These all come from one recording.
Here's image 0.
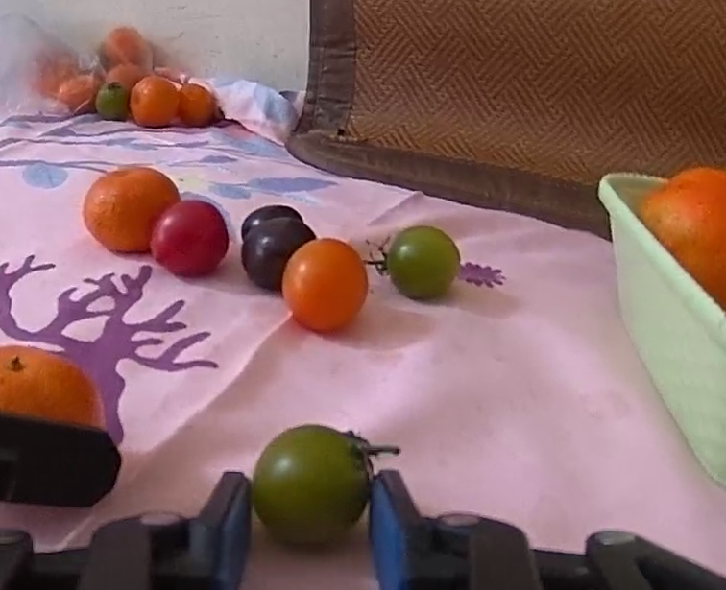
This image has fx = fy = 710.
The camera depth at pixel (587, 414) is 9 in.
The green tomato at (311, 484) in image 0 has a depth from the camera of 5 in.
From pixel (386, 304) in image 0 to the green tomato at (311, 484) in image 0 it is 5 in.
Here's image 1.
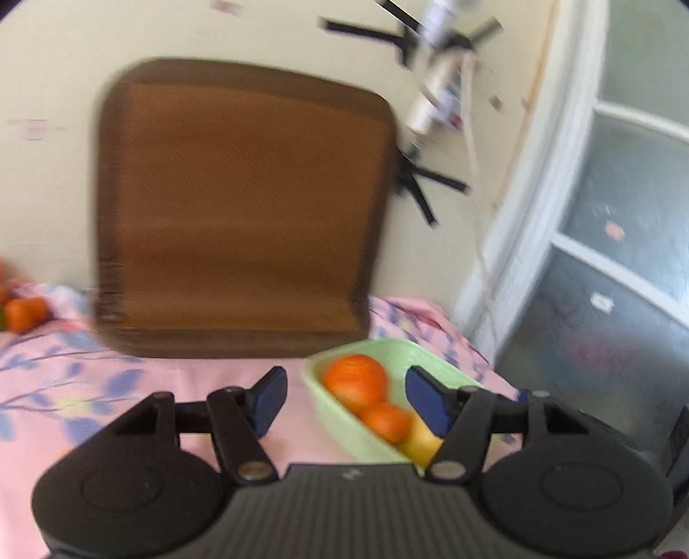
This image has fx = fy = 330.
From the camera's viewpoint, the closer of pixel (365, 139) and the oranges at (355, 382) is the oranges at (355, 382).
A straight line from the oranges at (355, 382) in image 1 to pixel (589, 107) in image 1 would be 25 in long.
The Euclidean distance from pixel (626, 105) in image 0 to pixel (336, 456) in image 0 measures 15 in.
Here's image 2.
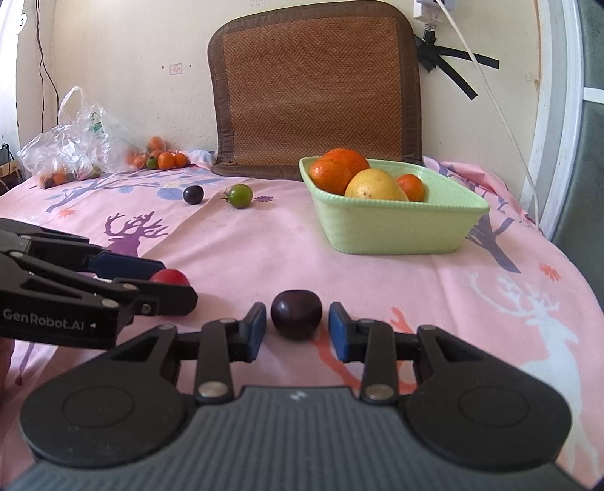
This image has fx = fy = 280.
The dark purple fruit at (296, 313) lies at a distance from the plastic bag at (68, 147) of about 26 in.
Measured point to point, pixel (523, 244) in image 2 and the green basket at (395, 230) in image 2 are 8 in apart.
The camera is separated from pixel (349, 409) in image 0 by 8 in.
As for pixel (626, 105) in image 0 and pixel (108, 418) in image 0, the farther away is pixel (626, 105) in image 0.
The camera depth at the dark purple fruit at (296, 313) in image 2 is 6 in.
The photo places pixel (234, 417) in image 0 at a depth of 8 in.
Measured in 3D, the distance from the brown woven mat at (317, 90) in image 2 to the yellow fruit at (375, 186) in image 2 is 13 in.
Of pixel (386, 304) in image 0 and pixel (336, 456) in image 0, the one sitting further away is pixel (386, 304) in image 0.
